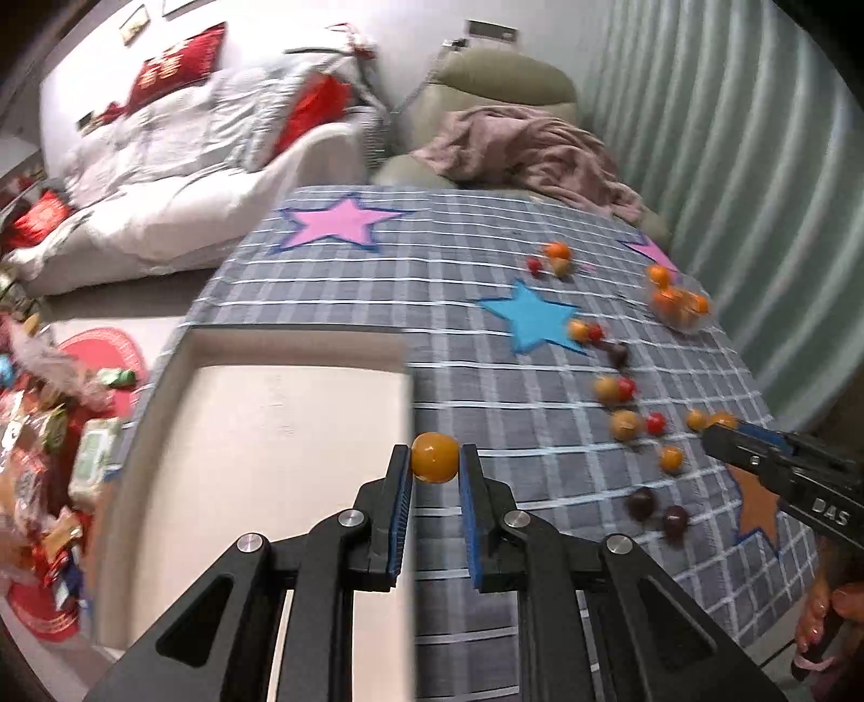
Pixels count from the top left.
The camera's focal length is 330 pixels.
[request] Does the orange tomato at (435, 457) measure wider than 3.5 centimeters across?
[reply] No.
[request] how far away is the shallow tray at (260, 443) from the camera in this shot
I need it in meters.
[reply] 0.22 meters.
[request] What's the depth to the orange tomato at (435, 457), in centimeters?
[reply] 11 centimeters.
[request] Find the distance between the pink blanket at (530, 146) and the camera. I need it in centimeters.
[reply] 83 centimeters.
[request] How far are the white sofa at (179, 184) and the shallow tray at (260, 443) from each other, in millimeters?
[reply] 1345 millimeters.
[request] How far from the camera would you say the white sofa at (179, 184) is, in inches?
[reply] 34 inches.
